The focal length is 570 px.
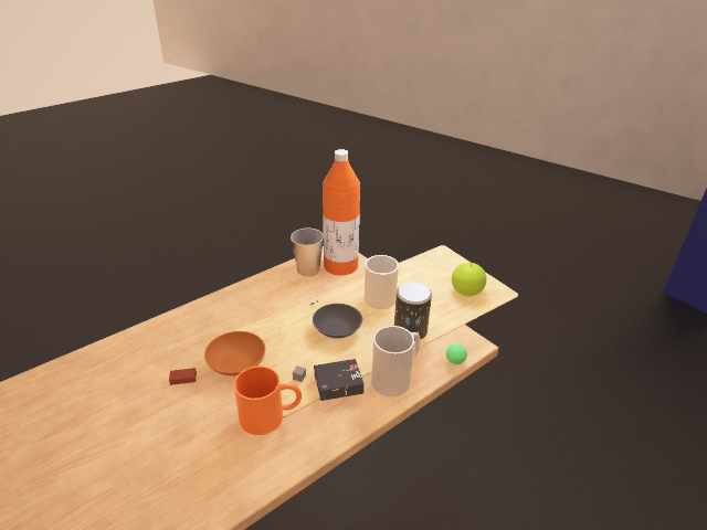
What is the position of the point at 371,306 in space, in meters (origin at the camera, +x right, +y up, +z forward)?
(0.042, -0.096, 1.311)

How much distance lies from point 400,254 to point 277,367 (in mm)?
1897

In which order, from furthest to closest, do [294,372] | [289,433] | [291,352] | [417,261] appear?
[417,261]
[291,352]
[294,372]
[289,433]

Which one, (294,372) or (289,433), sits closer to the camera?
(289,433)

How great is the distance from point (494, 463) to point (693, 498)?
63.4 centimetres

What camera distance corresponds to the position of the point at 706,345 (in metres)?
2.45

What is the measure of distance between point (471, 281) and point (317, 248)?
36.9 cm

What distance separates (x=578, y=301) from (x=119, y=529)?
2313 millimetres

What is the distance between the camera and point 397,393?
3.581 ft

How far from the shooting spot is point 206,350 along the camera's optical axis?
44.94 inches

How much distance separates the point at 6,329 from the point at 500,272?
2.30 m

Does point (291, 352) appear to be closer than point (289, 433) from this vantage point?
No

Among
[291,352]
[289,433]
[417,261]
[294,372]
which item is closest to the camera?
[289,433]

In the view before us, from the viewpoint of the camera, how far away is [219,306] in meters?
1.31

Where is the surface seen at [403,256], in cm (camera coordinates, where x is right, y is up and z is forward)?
(26.3, 4.3, 297.0)

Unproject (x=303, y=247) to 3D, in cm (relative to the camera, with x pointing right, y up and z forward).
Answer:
(-11.9, 4.1, 135.0)

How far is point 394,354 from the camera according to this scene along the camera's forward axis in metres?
1.03

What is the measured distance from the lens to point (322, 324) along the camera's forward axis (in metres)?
1.25

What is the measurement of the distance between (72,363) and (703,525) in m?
1.87

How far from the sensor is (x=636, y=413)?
213.1 centimetres

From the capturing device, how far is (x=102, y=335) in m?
2.44

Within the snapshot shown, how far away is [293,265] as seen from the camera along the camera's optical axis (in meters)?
1.45
